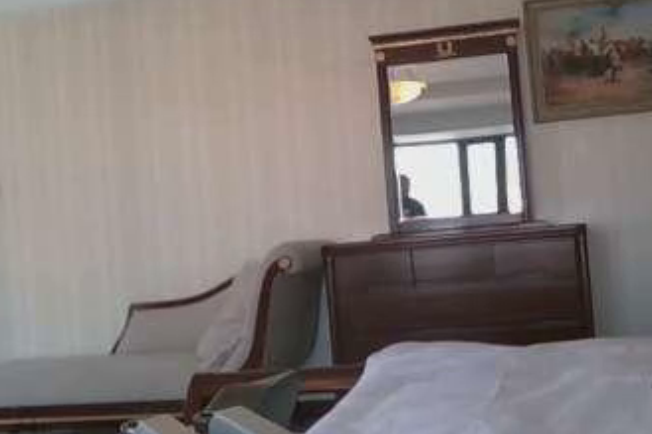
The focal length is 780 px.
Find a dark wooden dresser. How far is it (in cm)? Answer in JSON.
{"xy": [492, 286], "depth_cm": 334.4}
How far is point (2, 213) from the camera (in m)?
4.158
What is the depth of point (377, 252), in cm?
341.9
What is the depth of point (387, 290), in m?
3.410
